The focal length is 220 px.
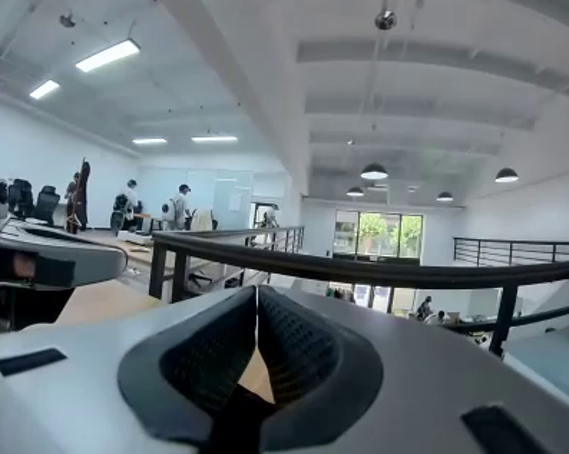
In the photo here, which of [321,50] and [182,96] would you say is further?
[182,96]

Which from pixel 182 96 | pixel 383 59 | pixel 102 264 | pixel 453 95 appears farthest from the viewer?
pixel 182 96

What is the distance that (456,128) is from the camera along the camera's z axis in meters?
4.055

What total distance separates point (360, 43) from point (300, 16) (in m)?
1.032

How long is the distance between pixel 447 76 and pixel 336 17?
227.1 centimetres

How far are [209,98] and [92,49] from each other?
2.580 meters

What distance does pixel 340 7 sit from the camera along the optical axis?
1.809m

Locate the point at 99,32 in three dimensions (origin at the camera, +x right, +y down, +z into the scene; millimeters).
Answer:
(-2832, -2877, 1728)

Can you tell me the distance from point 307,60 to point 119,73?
371.9 cm

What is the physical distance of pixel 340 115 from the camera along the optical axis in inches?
160.61

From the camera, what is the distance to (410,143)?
491.0 cm

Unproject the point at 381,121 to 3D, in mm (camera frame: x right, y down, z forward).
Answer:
(2256, -2280, 4312)

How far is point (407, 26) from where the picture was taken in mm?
1918

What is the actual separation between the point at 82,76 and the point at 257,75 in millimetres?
4578

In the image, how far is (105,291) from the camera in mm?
752

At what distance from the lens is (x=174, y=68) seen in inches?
114.04

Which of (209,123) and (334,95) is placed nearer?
(334,95)

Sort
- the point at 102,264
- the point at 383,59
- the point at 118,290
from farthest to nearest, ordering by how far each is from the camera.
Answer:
the point at 383,59 → the point at 118,290 → the point at 102,264

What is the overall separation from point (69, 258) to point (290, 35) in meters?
3.529

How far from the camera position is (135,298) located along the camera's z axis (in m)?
0.758

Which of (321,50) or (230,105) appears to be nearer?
(321,50)

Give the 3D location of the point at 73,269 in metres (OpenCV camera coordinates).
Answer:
(-0.141, 0.037, 0.111)

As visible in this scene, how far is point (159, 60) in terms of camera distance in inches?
104.90
